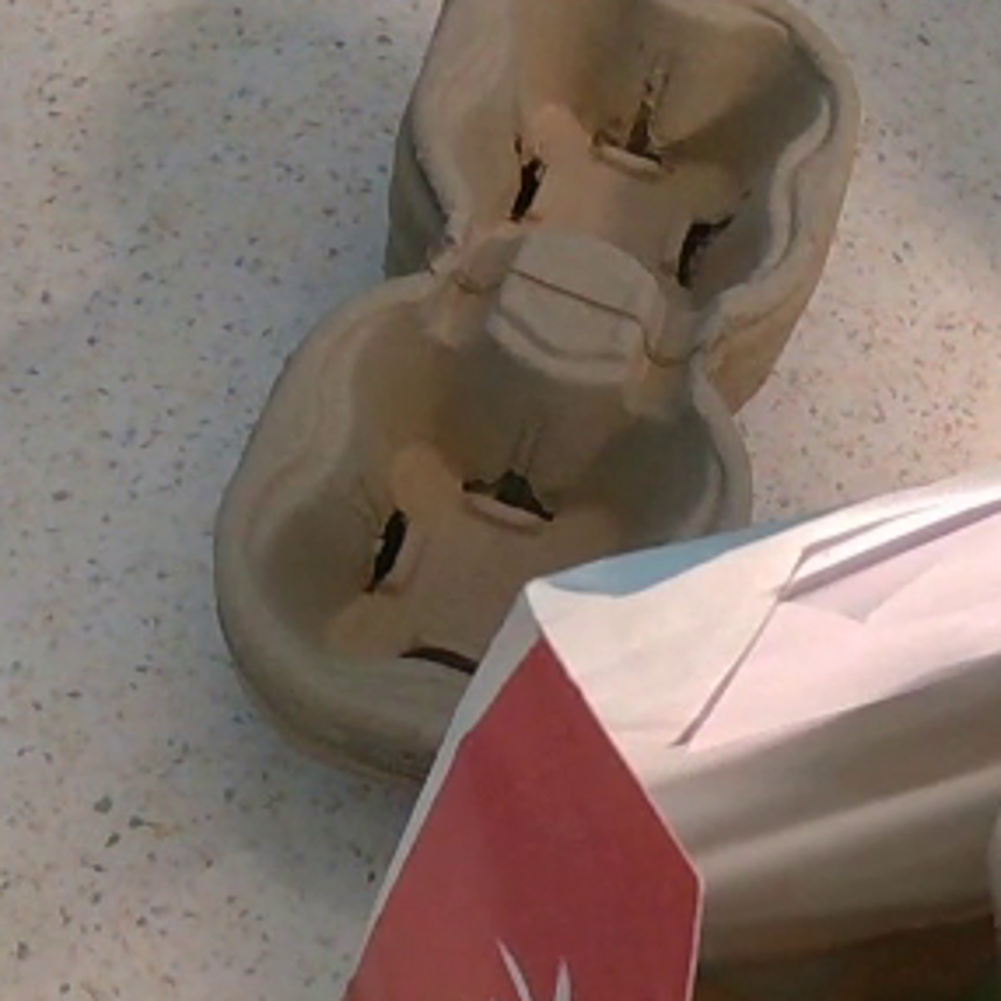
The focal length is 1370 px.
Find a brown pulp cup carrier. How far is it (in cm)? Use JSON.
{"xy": [628, 134], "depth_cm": 36.2}
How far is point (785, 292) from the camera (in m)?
0.316
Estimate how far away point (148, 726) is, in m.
0.338
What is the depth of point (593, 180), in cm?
36.0
